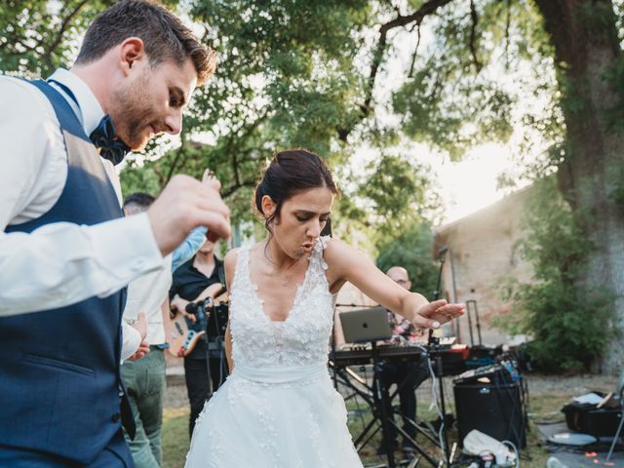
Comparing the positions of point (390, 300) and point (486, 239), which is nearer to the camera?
point (390, 300)

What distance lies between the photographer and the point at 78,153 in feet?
4.30

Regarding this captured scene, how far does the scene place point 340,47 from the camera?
1006 cm

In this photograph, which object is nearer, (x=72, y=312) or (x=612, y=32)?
(x=72, y=312)

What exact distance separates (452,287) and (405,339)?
21.5m

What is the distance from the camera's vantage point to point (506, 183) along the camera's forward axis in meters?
12.7

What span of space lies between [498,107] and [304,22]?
557cm

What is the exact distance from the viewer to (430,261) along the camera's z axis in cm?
3909

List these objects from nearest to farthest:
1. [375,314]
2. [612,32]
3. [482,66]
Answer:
1. [375,314]
2. [612,32]
3. [482,66]

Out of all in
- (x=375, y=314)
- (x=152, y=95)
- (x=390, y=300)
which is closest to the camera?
(x=152, y=95)

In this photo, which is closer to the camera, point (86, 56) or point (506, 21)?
point (86, 56)

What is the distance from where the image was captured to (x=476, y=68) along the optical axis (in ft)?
50.4

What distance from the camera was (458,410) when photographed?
277 inches

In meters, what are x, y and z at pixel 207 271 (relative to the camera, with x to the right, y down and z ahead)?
(-1.18, 0.42, 6.61)

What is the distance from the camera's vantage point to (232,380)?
307cm

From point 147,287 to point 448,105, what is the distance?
38.5 ft

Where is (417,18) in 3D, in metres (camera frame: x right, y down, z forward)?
(2.59, -5.28, 14.41)

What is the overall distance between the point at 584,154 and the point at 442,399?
830 centimetres

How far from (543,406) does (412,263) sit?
28.7 meters

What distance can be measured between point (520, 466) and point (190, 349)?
3.61 metres

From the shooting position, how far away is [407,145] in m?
14.3

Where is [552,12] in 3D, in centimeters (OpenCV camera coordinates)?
(531, -490, 1302)

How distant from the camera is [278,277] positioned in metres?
3.29
